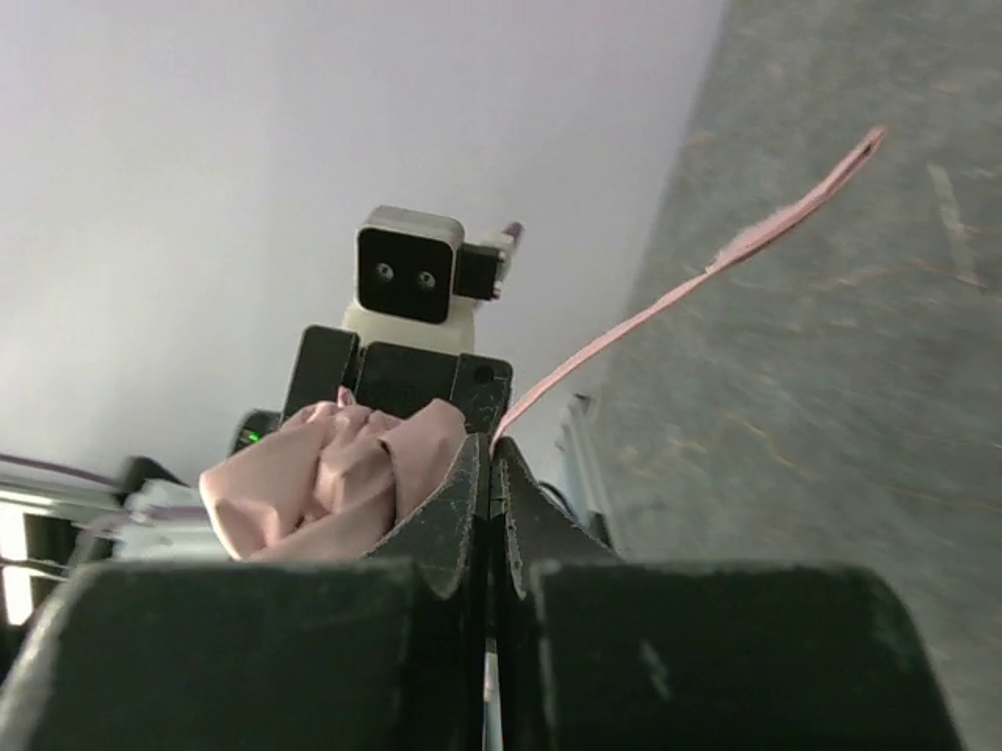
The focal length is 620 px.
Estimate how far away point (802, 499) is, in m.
0.296
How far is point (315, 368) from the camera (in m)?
0.230
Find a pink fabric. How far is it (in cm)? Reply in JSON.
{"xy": [318, 492], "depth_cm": 15.2}
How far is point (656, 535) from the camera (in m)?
0.451
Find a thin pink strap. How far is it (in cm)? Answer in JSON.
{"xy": [753, 238], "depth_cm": 37.0}
